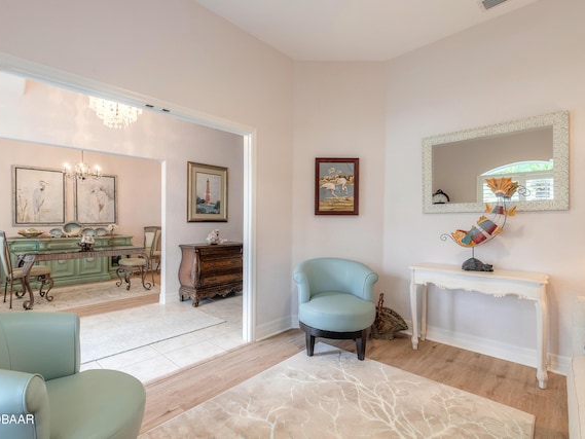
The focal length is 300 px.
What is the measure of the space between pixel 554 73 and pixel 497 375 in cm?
254

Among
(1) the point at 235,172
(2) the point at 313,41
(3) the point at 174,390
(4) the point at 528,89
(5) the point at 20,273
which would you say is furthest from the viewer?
(1) the point at 235,172

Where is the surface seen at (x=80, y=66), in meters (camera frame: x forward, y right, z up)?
(1.91, -1.40, 1.01)

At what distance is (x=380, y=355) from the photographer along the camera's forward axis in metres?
2.82

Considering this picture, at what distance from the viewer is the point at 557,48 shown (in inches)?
101

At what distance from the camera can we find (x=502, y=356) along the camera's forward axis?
279 cm

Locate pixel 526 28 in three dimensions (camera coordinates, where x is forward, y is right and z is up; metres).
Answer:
(2.70, 2.05, 1.68)

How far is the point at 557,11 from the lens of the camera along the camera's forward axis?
2563 mm

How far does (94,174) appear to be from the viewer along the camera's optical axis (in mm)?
5999

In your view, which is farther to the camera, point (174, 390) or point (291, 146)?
point (291, 146)

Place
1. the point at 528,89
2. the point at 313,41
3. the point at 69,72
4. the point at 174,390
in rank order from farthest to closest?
1. the point at 313,41
2. the point at 528,89
3. the point at 174,390
4. the point at 69,72

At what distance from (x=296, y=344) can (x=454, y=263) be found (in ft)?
5.88

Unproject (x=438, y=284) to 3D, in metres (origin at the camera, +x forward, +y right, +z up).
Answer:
(2.81, 1.35, -0.60)

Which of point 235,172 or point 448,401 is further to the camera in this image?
point 235,172

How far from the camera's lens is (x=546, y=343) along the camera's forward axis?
7.87 feet

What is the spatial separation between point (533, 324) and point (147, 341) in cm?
363

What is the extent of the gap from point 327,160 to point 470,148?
1423 mm

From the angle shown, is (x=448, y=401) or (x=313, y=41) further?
(x=313, y=41)

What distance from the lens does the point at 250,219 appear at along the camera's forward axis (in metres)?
3.08

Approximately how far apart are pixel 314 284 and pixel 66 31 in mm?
2839

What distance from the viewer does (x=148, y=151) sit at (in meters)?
4.37

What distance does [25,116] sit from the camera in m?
3.48

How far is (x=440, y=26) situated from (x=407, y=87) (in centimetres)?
61
